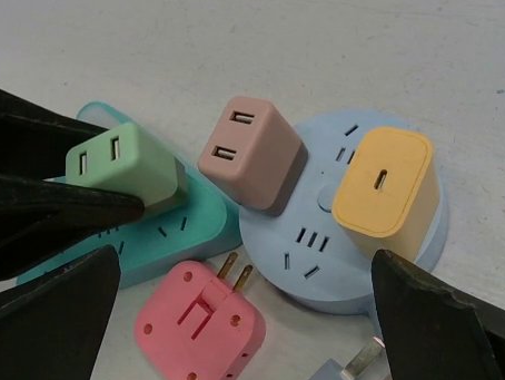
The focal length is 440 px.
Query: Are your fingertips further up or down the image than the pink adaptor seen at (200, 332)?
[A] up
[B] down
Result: A
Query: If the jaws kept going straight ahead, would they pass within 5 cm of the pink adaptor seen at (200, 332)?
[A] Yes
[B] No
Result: B
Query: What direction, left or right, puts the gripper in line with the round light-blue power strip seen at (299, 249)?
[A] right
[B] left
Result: A
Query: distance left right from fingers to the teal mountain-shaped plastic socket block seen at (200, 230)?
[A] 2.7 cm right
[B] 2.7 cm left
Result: B
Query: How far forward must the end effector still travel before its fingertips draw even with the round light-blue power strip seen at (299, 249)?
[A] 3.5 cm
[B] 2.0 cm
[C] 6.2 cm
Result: A
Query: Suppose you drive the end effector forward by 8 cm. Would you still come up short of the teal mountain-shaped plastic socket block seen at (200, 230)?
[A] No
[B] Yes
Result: A
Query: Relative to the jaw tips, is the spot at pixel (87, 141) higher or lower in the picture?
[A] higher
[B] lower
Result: A
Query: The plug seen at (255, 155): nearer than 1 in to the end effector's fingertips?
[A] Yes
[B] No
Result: B
